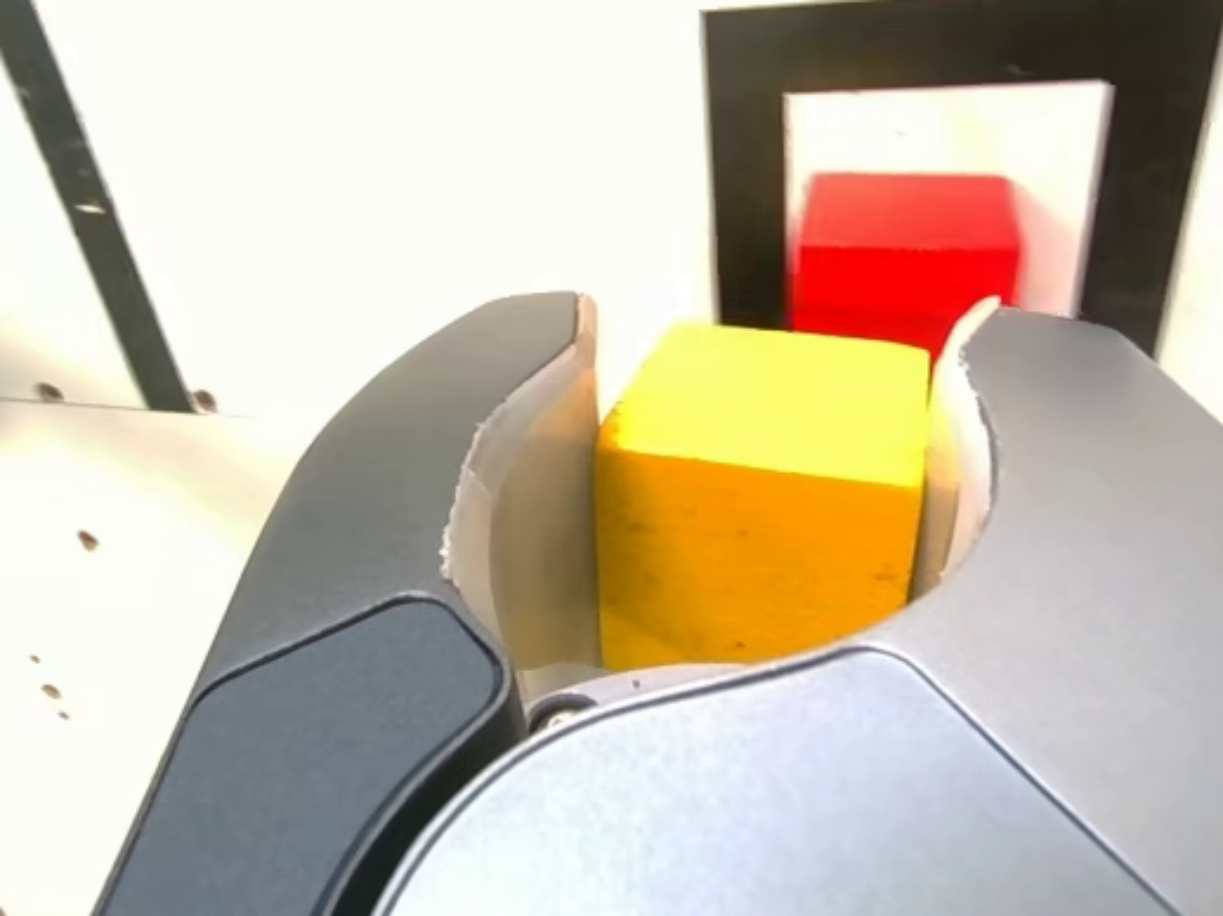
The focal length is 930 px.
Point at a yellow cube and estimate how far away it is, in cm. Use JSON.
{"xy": [723, 551], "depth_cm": 11.1}
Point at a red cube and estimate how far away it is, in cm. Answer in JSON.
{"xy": [896, 251], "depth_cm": 16.0}
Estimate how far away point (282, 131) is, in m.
0.233
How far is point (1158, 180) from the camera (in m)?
0.183
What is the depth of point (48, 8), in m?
0.234
